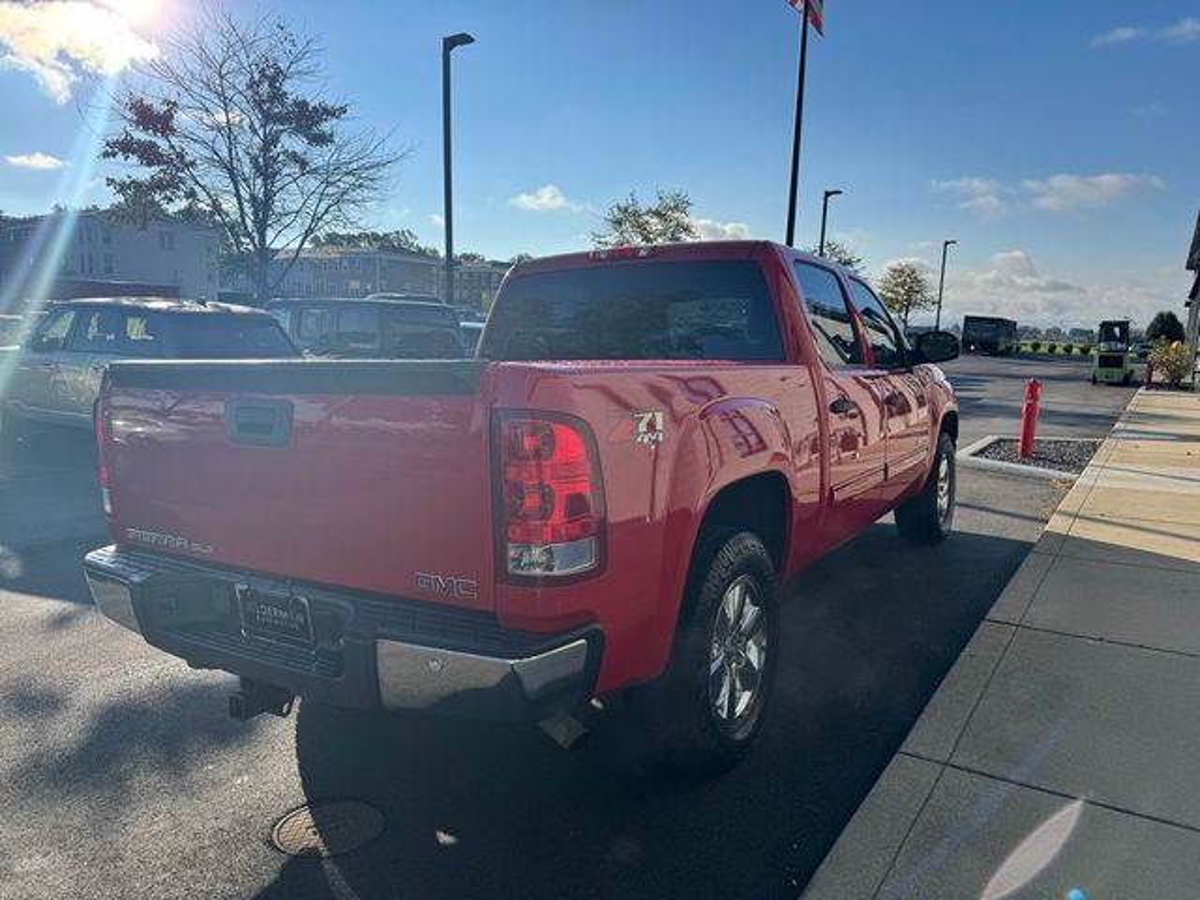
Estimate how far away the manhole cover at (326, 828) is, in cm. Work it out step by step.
Opposite edges: (269, 828), (383, 828)
Real size ~ 37.8 cm
Size in pixels = 383 - 269 = 114 px
Focal length ~ 850 px
Depth = focal length * real size / size in pixels = 850 * 37.8 / 114 = 281.8 cm
